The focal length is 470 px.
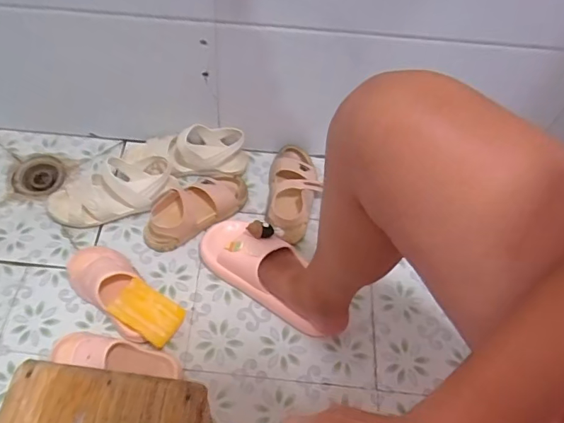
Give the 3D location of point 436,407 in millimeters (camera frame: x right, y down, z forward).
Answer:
(110, 140, 343)

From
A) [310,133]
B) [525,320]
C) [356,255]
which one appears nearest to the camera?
[525,320]

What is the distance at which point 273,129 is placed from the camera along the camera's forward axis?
0.937 meters

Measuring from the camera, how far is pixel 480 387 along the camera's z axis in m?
0.333

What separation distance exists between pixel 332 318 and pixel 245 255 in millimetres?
169

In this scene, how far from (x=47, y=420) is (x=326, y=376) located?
0.426 metres

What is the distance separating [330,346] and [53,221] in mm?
557

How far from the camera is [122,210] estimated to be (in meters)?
0.859

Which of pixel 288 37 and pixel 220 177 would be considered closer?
pixel 288 37

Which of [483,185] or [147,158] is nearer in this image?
[483,185]

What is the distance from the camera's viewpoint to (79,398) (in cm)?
45.3

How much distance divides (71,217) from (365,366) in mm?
580

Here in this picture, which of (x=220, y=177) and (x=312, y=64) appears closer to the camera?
(x=312, y=64)

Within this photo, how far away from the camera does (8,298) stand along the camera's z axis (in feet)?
2.500

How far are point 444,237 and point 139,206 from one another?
0.629 metres

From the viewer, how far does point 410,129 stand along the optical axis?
365 mm

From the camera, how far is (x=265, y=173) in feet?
3.158

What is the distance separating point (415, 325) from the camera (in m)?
0.808

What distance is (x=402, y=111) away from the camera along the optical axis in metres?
0.366

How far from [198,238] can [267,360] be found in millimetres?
256

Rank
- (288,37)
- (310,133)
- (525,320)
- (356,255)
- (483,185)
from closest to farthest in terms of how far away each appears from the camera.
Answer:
(525,320)
(483,185)
(356,255)
(288,37)
(310,133)

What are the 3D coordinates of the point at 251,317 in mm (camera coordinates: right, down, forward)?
(-52, 178, 787)

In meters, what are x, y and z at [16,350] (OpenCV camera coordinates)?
(-0.423, 0.222, 0.716)
